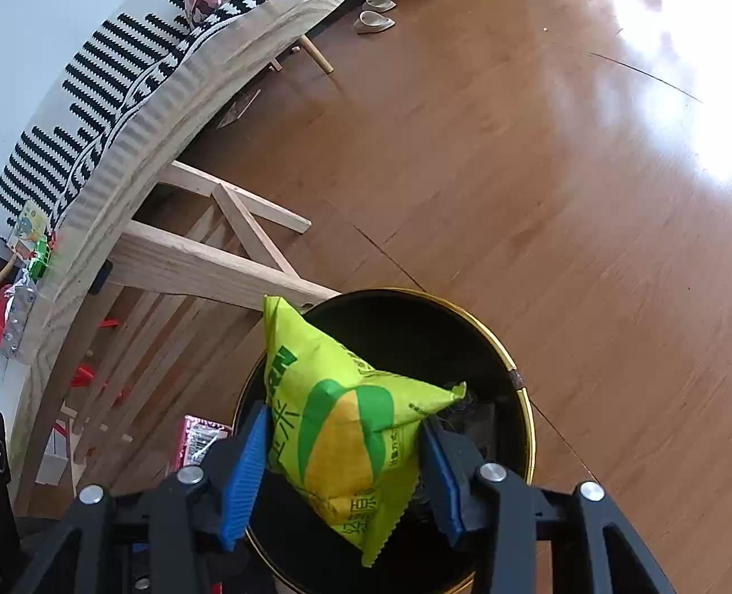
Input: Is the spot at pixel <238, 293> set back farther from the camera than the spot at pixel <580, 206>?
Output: no
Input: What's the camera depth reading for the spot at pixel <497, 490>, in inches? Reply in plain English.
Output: Measured from the camera, the spot at pixel <497, 490> is 2.6 inches away.
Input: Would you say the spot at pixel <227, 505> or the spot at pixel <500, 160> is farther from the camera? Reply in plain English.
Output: Checking the spot at pixel <227, 505> against the spot at pixel <500, 160>, the farther from the camera turns out to be the spot at pixel <500, 160>.
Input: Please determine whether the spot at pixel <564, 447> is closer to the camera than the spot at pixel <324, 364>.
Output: no
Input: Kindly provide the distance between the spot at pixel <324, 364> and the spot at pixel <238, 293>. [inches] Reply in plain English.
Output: Between the spot at pixel <324, 364> and the spot at pixel <238, 293>, the distance is 9.0 inches.
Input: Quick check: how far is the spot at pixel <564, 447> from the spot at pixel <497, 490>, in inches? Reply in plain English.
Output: In the real scene, the spot at pixel <564, 447> and the spot at pixel <497, 490> are separated by 15.7 inches, point to point.
